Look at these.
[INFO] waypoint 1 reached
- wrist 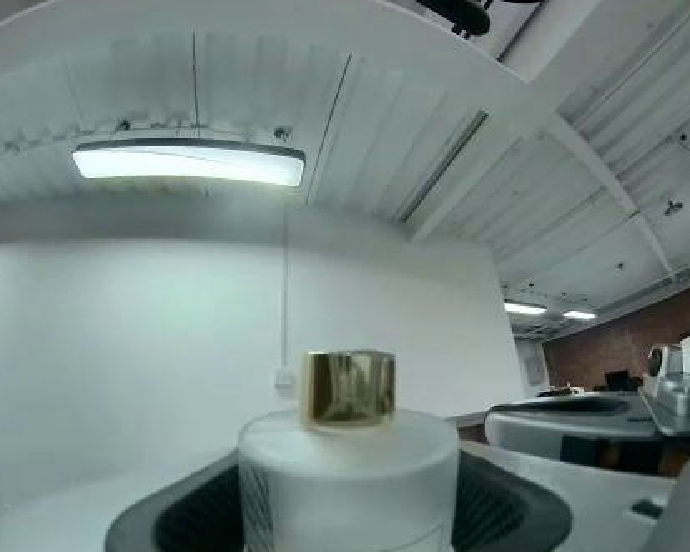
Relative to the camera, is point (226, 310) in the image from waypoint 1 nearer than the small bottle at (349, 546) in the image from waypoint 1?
no
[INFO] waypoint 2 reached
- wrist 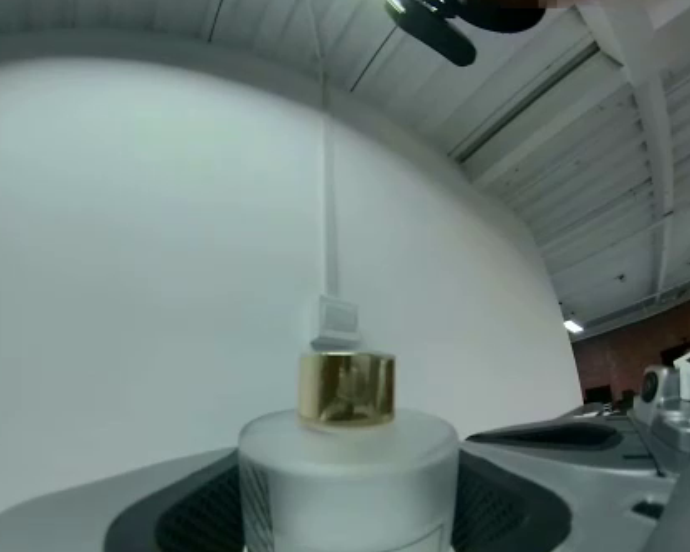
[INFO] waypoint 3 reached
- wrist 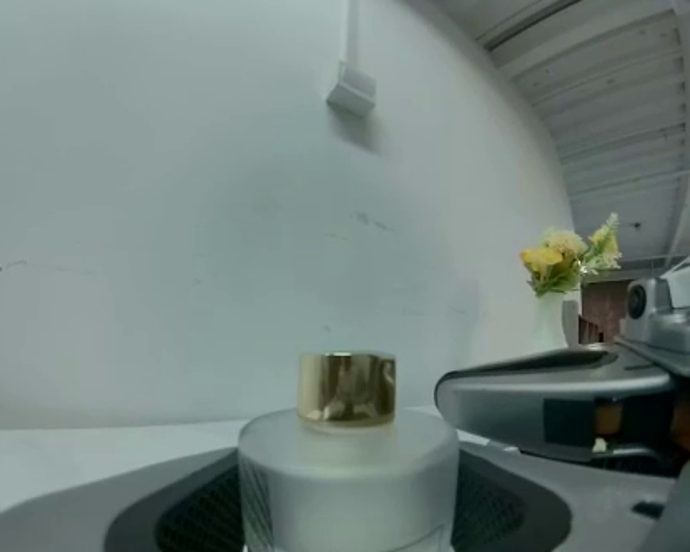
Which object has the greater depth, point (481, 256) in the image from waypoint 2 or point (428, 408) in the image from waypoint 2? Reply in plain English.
Between point (428, 408) in the image from waypoint 2 and point (481, 256) in the image from waypoint 2, the one that lies farther from the camera is point (481, 256) in the image from waypoint 2.
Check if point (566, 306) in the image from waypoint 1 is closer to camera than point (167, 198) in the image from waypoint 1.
no
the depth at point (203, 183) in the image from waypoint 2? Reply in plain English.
The distance between the lens and point (203, 183) in the image from waypoint 2 is 0.48 meters.
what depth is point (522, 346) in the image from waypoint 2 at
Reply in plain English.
The camera sees point (522, 346) in the image from waypoint 2 at a depth of 0.91 meters.
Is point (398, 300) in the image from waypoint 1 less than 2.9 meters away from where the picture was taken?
yes
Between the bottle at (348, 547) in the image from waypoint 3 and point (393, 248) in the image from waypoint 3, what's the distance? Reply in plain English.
The estimated distance from point (393, 248) in the image from waypoint 3 to the bottle at (348, 547) in the image from waypoint 3 is 0.43 meters.
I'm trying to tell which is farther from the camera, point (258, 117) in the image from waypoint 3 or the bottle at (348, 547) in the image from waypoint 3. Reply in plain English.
Between the bottle at (348, 547) in the image from waypoint 3 and point (258, 117) in the image from waypoint 3, the one that lies farther from the camera is point (258, 117) in the image from waypoint 3.
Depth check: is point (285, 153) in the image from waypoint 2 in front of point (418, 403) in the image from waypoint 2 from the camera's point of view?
no
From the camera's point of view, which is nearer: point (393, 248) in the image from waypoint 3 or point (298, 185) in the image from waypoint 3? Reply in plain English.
Point (393, 248) in the image from waypoint 3 and point (298, 185) in the image from waypoint 3 differ in depth, and the closer of them is point (298, 185) in the image from waypoint 3.
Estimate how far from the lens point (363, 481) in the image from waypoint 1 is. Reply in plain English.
The distance from the camera to point (363, 481) in the image from waypoint 1 comes out to 0.06 meters.
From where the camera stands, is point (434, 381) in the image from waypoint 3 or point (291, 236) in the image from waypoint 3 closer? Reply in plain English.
Between point (434, 381) in the image from waypoint 3 and point (291, 236) in the image from waypoint 3, the lens is nearest to point (291, 236) in the image from waypoint 3.
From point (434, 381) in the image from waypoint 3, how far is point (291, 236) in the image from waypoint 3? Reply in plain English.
The direct distance between point (434, 381) in the image from waypoint 3 and point (291, 236) in the image from waypoint 3 works out to 0.38 meters.
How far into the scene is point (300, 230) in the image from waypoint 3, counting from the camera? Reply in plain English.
The distance between the lens and point (300, 230) in the image from waypoint 3 is 0.36 meters.
